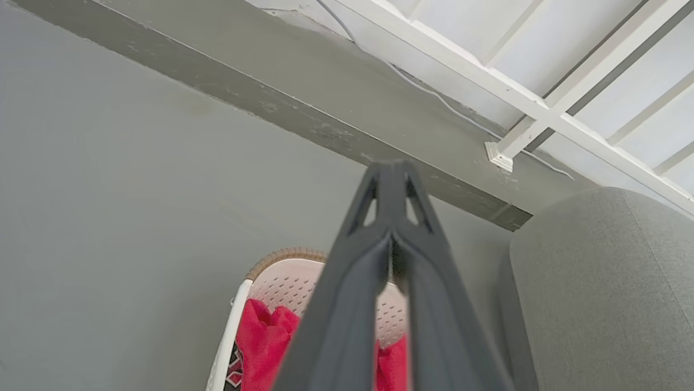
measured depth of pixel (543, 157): 1128 mm.
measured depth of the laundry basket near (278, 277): 475 mm.
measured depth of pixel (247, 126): 734 mm.
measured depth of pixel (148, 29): 649 mm.
